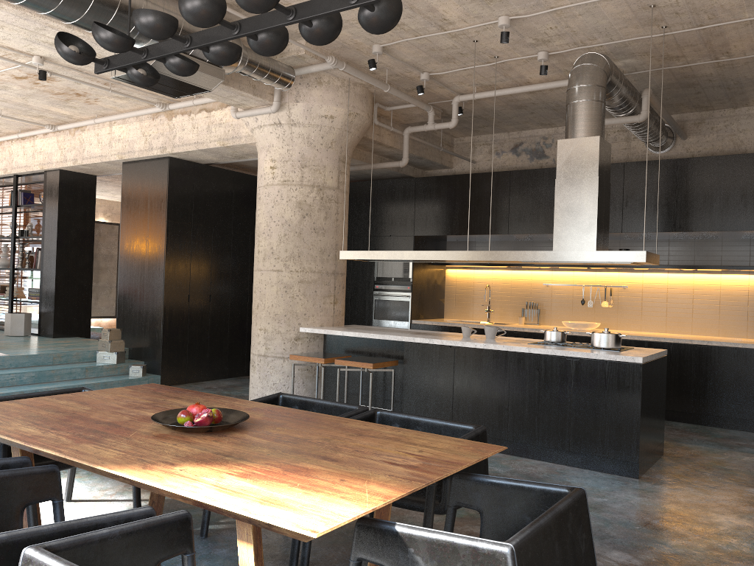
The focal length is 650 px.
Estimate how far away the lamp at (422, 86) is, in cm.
720.3
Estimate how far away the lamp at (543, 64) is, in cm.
643.2
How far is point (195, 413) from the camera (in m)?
2.95
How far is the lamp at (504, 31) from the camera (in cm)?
564.0
